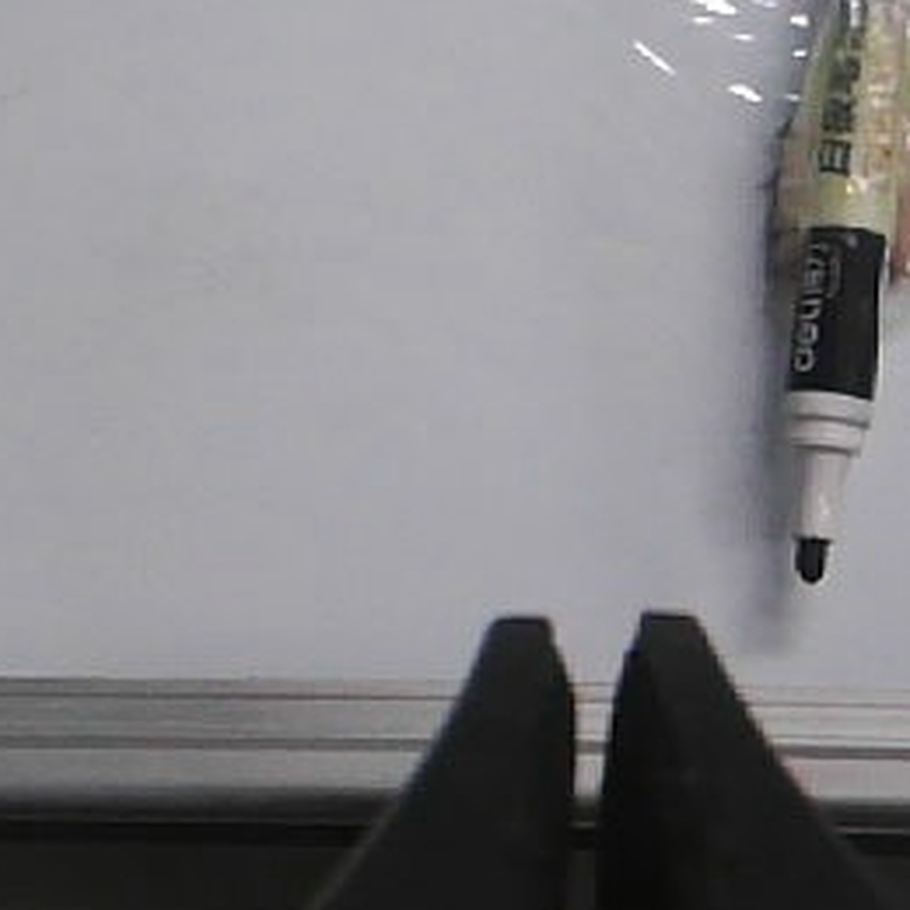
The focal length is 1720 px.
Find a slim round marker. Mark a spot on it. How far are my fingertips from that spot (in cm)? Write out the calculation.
Where the fingertips would meet: at (591, 739), depth ≈ 11.6 cm
Slim round marker: at (855, 75), depth ≈ 28.7 cm
Ahead = object depth - fingertip depth = 28.7 - 11.6 = 17.1 cm
Right of the fingertips ≈ 4.3 cm
Down from the fingertips ≈ -6.2 cm
Distance = sqrt(ahead^2 + right^2 + down^2) = sqrt(17.1^2 + 4.3^2 + (-6.2)^2) = 18.7 cm
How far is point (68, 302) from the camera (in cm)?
29.9
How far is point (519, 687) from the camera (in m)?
0.10
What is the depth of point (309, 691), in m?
0.28
